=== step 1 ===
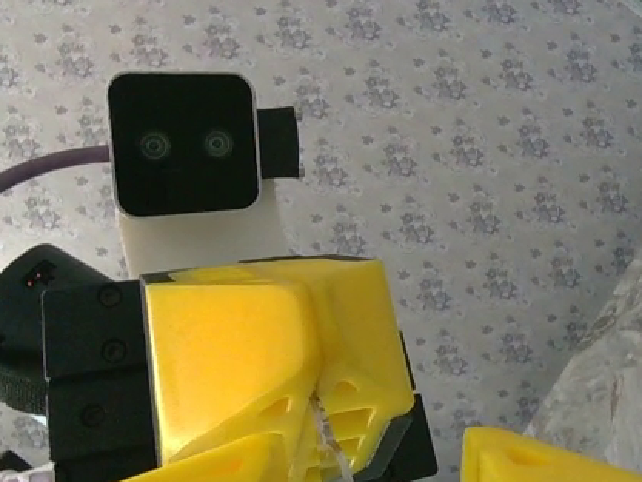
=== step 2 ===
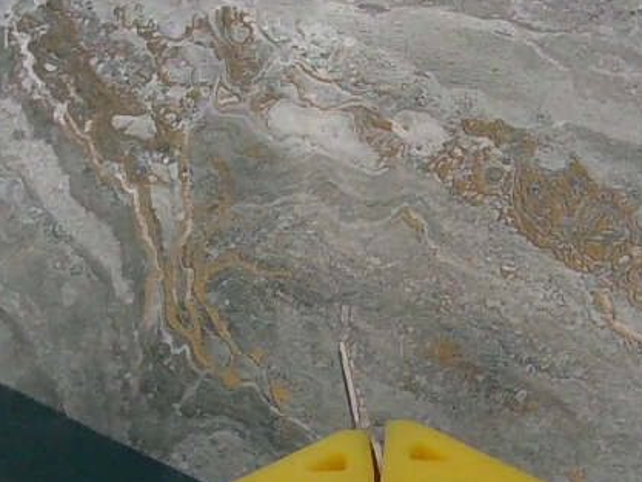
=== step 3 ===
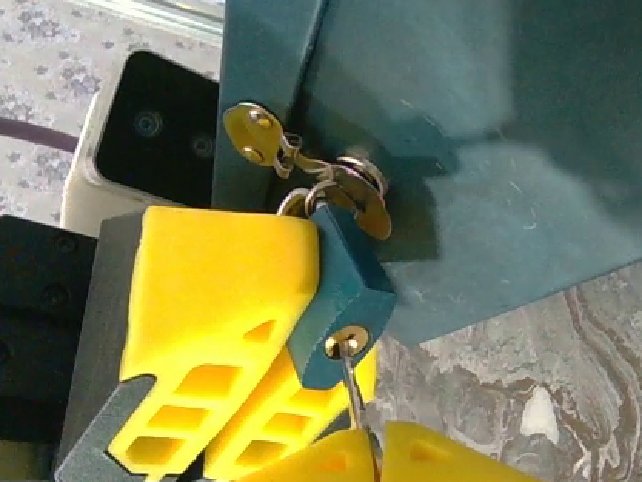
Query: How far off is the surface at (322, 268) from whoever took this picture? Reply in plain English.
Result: Depth: 0.103 metres.
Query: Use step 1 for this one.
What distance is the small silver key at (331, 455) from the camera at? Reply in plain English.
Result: The camera is 0.107 metres from the small silver key at (331, 455).
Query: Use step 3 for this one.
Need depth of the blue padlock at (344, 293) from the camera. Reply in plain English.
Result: It's roughly 0.096 metres from the lens.
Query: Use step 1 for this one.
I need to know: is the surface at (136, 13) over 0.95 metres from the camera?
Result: No
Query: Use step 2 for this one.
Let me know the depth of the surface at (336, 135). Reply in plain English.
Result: Close to 0.186 metres.
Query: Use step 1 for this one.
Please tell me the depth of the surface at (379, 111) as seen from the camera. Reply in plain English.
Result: Roughly 0.718 metres.
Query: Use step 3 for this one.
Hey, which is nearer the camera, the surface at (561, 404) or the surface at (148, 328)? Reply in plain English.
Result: That's the surface at (148, 328).
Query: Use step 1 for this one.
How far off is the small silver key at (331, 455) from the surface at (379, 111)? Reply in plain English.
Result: Somewhere around 0.645 metres.
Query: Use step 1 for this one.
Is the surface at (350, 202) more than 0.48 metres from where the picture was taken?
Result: Yes
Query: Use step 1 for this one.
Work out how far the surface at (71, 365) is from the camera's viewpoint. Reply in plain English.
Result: Approximately 0.170 metres.
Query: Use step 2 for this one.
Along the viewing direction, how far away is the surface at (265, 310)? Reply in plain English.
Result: Roughly 0.180 metres from the viewpoint.
